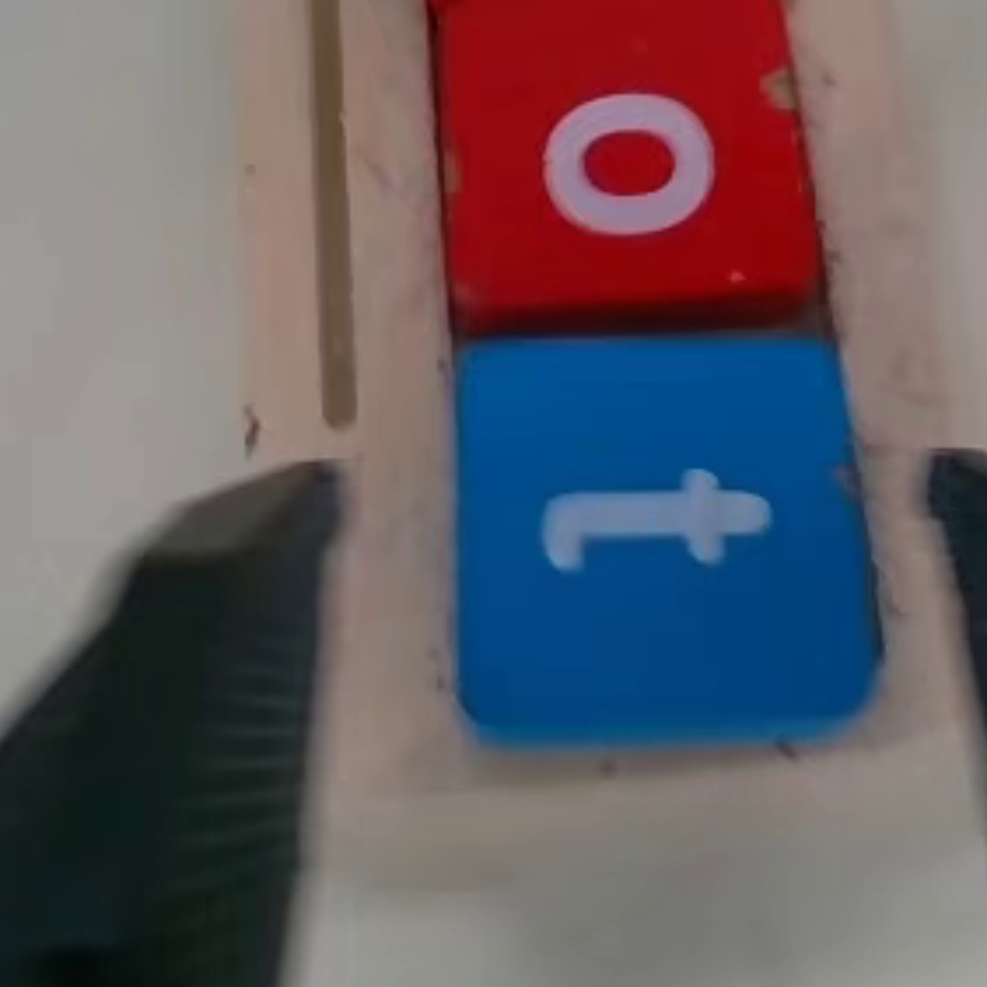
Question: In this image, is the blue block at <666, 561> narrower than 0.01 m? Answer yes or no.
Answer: No

